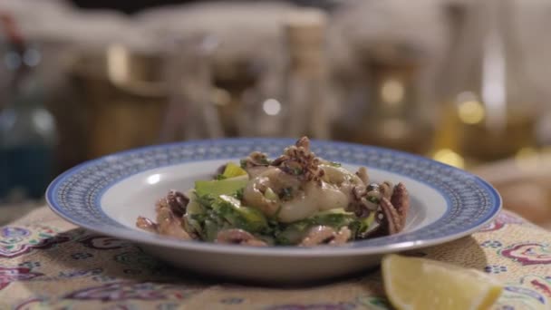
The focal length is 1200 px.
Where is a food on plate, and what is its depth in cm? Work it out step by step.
Position in the image: (283, 202)
Endpoints: (136, 221), (408, 199)
Size in the image = sqrt((408 - 136)^2 + (221 - 199)^2) = 273 px
True size: about 14.5 cm
Distance from the camera = focal length * true size / size in the image = 1200 * 14.5 / 273 = 63.7 cm
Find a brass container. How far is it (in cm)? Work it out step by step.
Position in the image: (120, 98)
Endpoints: (112, 45), (127, 148)
Size in the image = sqrt((127 - 112)^2 + (148 - 45)^2) = 104 px
True size: about 12.5 cm
Distance from the camera = focal length * true size / size in the image = 1200 * 12.5 / 104 = 144.2 cm
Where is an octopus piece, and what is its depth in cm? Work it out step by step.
Position in the image: (168, 217)
Endpoints: (154, 231), (186, 197)
Size in the image = sqrt((186 - 154)^2 + (231 - 197)^2) = 47 px
True size: about 2.5 cm
Distance from the camera = focal length * true size / size in the image = 1200 * 2.5 / 47 = 63.8 cm
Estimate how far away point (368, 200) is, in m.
0.650
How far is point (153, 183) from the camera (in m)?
0.712
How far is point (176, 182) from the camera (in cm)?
72.7
